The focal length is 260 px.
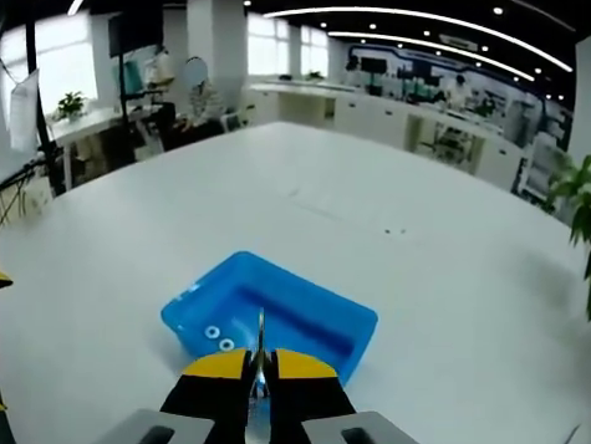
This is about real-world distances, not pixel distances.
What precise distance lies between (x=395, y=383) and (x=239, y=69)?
15.139ft

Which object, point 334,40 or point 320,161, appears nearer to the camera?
point 320,161

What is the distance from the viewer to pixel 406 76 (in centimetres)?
463.5

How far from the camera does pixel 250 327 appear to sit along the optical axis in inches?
10.12

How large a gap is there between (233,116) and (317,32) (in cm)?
489.7

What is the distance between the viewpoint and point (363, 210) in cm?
48.6

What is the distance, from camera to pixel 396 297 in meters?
0.31

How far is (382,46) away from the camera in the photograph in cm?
485.5

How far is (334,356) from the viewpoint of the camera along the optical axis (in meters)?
0.24

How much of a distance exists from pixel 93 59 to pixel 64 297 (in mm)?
4594

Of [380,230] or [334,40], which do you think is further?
[334,40]

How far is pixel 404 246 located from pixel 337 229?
0.12 meters

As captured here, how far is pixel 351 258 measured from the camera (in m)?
0.37

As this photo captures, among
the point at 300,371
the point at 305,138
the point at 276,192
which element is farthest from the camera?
the point at 305,138

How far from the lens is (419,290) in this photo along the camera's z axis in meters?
0.32

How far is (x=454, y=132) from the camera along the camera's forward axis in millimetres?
3455

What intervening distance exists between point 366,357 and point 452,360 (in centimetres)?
10.8

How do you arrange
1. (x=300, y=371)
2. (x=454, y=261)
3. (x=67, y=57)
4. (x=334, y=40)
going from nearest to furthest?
(x=300, y=371) → (x=454, y=261) → (x=67, y=57) → (x=334, y=40)

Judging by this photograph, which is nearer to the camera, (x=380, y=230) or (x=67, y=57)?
(x=380, y=230)

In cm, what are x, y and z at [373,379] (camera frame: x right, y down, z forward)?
(8.2, 15.2, 21.7)

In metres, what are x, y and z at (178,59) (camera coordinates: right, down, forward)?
(-1.960, -2.923, 3.678)

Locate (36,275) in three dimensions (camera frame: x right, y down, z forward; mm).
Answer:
(-399, 86, 256)

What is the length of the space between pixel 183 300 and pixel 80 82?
4597 mm
